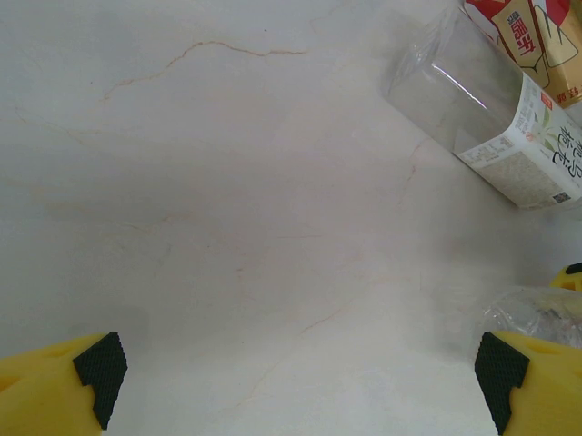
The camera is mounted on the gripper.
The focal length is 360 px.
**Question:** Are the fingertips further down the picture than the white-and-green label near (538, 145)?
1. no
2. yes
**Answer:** 2

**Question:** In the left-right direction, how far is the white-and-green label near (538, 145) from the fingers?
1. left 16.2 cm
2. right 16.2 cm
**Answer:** 2

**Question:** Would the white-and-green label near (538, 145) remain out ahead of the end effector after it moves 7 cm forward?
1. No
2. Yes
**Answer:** 2

